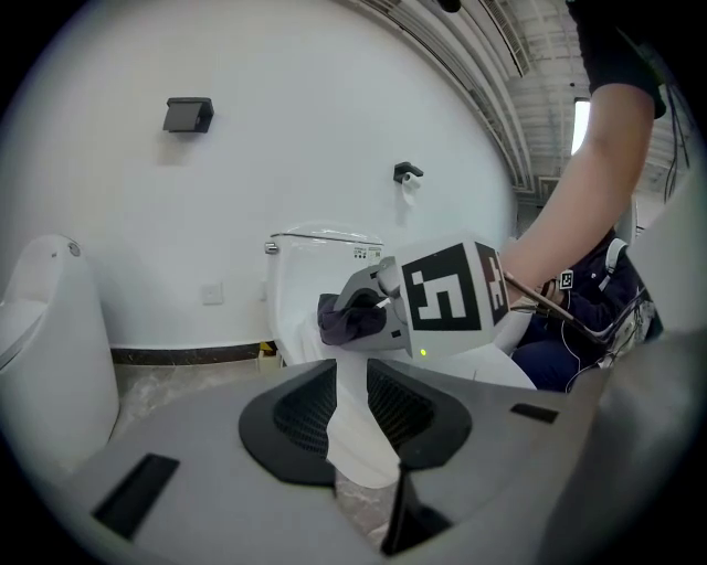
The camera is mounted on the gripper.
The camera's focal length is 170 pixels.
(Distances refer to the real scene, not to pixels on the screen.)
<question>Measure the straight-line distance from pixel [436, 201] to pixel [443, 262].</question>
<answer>Around 1290 millimeters.</answer>
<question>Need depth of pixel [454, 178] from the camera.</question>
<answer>Around 1185 millimeters.</answer>
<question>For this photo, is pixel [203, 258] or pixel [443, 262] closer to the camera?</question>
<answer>Pixel [443, 262].</answer>
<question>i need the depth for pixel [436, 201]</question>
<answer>Around 1104 millimeters.</answer>
